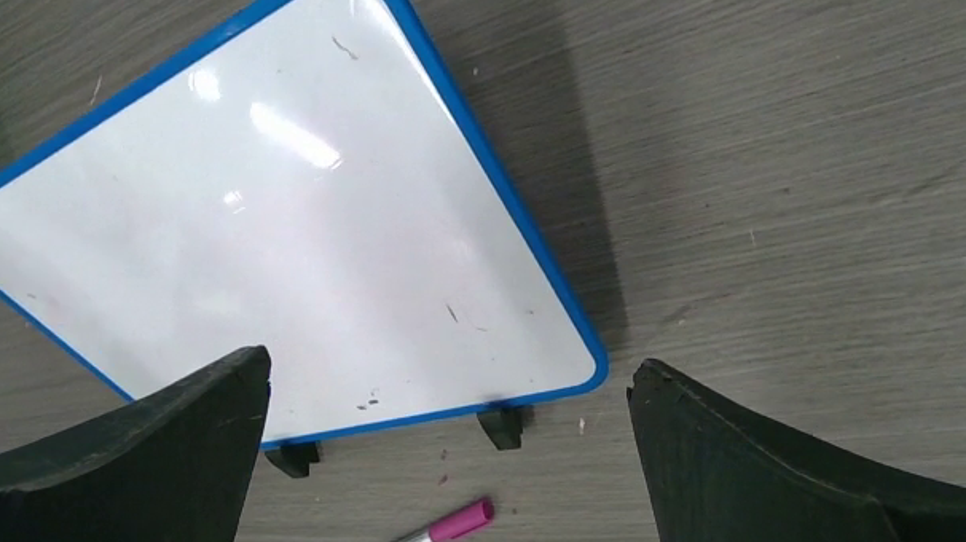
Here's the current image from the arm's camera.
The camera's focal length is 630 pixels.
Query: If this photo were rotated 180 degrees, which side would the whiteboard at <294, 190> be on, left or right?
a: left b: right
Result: b: right
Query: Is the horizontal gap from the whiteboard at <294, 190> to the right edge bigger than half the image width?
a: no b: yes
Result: b: yes
